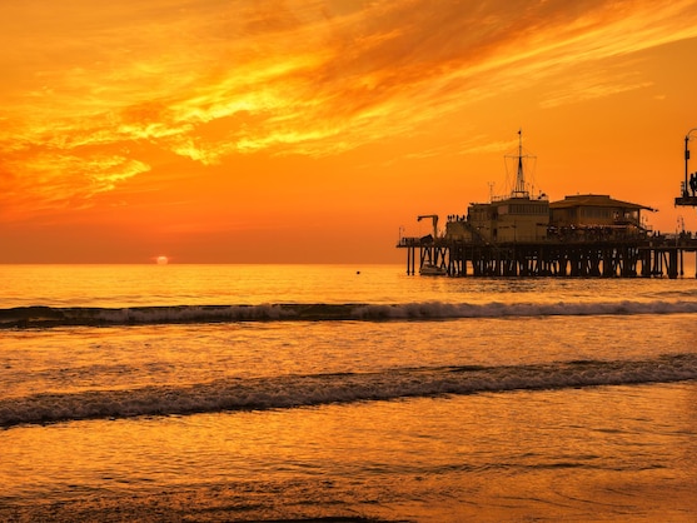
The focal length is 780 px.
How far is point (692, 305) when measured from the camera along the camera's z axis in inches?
1761

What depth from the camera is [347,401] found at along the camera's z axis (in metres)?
14.2

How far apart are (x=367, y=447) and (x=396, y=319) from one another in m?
27.3

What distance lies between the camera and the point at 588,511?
7.63 metres

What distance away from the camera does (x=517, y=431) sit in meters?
11.5

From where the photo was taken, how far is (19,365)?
19.5m

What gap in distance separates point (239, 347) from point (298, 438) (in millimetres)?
13888

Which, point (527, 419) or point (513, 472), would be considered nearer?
point (513, 472)

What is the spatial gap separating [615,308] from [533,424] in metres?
33.3

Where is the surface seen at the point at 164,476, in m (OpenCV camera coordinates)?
(-2.12, 2.47, 9.00)

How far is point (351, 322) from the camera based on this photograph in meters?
36.4

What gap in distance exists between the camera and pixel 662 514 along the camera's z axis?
24.6 ft

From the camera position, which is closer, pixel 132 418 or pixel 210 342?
pixel 132 418

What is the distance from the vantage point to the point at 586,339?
1049 inches

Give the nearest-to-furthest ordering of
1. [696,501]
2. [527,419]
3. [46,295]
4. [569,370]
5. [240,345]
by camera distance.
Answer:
[696,501]
[527,419]
[569,370]
[240,345]
[46,295]

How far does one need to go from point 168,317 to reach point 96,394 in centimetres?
2294

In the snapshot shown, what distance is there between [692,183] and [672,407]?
34.7 m

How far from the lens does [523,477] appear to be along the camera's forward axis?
891 centimetres

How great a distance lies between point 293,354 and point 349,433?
1107cm

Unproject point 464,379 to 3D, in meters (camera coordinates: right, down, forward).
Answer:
(2.42, 2.46, 16.23)

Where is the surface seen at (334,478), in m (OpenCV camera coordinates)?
(-0.16, 2.47, 8.88)

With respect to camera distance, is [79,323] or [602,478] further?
[79,323]

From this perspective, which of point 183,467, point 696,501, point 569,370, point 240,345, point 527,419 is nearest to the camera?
point 696,501
